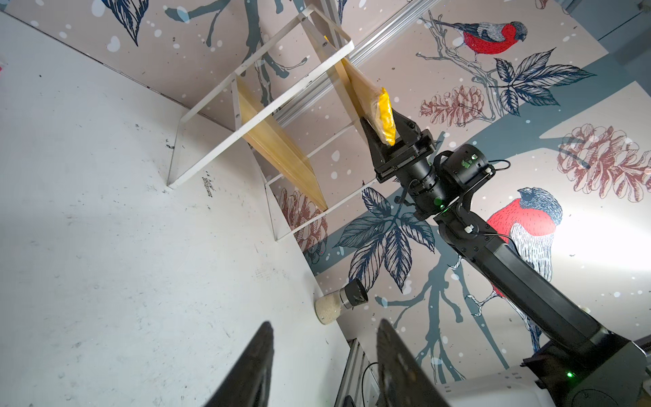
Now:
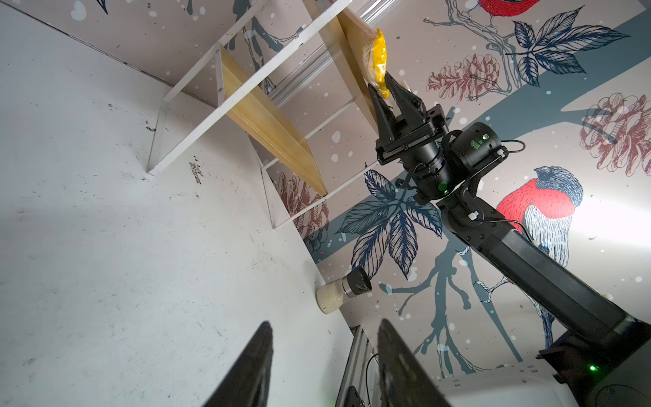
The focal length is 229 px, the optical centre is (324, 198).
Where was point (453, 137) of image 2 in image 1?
[444, 158]
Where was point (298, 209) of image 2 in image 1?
[298, 223]
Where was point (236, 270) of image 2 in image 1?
[242, 278]
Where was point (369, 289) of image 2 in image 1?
[366, 301]
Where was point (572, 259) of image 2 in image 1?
[555, 274]
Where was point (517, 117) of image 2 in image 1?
[501, 142]
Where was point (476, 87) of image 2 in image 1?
[463, 114]
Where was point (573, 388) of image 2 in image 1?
[552, 393]
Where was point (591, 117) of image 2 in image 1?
[566, 144]
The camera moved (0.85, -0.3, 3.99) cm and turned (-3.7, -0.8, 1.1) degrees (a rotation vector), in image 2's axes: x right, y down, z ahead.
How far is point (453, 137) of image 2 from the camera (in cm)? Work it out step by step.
Match in image 1: (444, 158)
Lens distortion: small
Without the rotation = (444, 158) rotated by (3.7, 0.8, -1.1) degrees = (449, 140)
Parallax in x = 449 - 453 = -4 px, too small to triangulate
Estimated depth ≈ 37.3 cm
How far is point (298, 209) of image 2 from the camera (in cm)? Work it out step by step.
Match in image 1: (298, 223)
Lens distortion: small
Without the rotation = (298, 223) rotated by (3.7, 0.8, -1.1) degrees = (302, 209)
Parallax in x = 302 - 298 = 4 px, too small to triangulate
Estimated depth ≈ 76.9 cm
